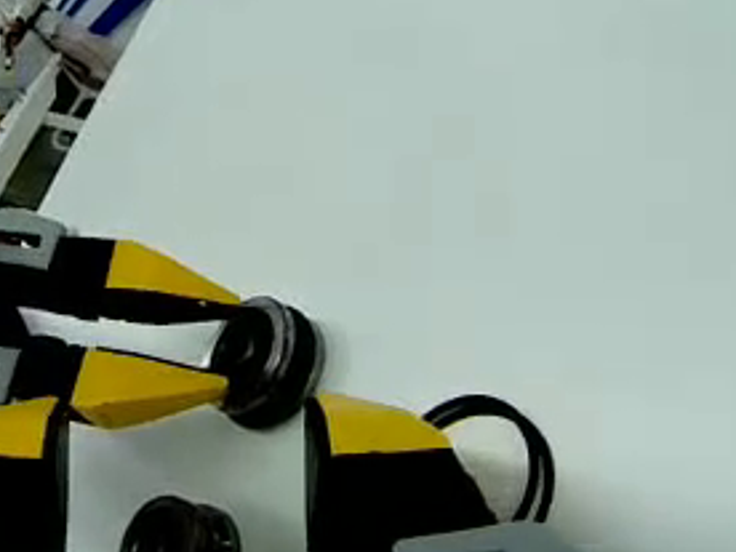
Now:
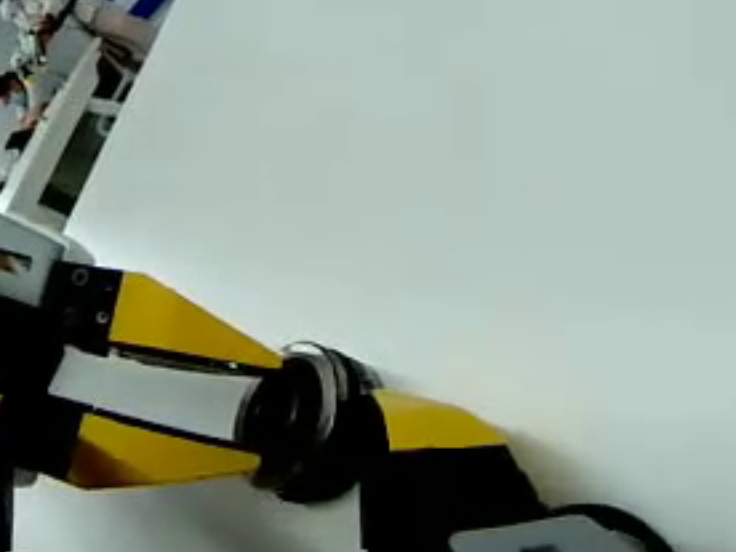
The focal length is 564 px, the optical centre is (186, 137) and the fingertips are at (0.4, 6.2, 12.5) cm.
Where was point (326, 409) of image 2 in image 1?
[274, 353]
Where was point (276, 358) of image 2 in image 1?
[238, 302]
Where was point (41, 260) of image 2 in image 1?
[49, 237]
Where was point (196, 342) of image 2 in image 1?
[177, 287]
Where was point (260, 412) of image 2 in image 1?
[224, 349]
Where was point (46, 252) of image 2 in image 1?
[53, 230]
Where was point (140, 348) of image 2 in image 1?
[130, 291]
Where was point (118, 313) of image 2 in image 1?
[113, 269]
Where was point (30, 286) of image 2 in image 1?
[40, 256]
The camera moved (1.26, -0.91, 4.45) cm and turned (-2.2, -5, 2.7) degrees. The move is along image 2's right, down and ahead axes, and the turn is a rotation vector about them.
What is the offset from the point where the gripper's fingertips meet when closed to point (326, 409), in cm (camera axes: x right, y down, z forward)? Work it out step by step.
Match in image 1: (274, 353)
Lens distortion: too large to triangulate
Depth ≈ 11.8 cm
Right of the camera ≈ 3.3 cm
Down from the camera ≈ 6.4 cm
Offset = (right, down, depth) − fingertips = (3.3, 6.4, 11.8) − (0.4, 6.2, 12.5) = (2.9, 0.2, -0.7) cm
Between the fingers? maybe
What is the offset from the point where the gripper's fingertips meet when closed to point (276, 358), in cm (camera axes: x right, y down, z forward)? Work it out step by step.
Match in image 1: (238, 302)
Lens distortion: too large to triangulate
Depth ≈ 13.5 cm
Right of the camera ≈ 2.3 cm
Down from the camera ≈ 5.7 cm
Offset = (right, down, depth) − fingertips = (2.3, 5.7, 13.5) − (0.4, 6.2, 12.5) = (1.9, -0.5, 1.0) cm
Between the fingers? maybe
